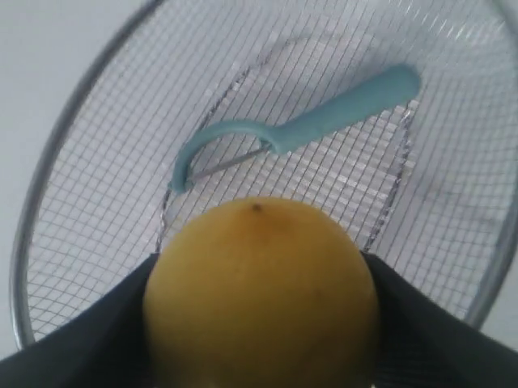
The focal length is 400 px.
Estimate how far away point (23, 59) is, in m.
0.302
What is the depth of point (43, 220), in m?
0.226
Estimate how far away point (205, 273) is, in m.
0.084
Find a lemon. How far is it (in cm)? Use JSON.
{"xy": [261, 292], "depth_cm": 8.0}
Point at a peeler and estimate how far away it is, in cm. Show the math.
Position in the image: (316, 124)
Edges: (174, 167), (418, 74)
Size in the image = √((418 - 174)² + (167 - 74)²) = 261 px
Physical size ≈ 15.5 cm
Distance = focal length · physical size / size in the image = 400 · 15.5 / 261 = 23.8 cm
